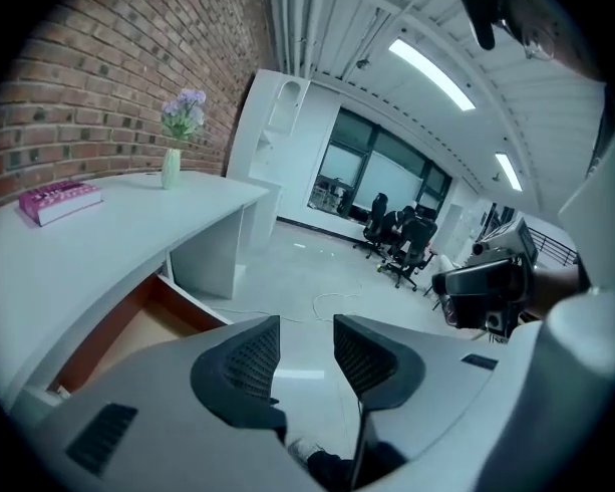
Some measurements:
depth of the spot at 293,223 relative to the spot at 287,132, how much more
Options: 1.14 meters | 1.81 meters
1.81 meters
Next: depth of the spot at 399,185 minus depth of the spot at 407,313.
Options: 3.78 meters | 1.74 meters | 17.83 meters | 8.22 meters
1.74 meters
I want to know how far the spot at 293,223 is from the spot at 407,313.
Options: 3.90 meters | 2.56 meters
2.56 meters
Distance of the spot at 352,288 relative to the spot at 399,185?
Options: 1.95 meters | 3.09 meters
3.09 meters
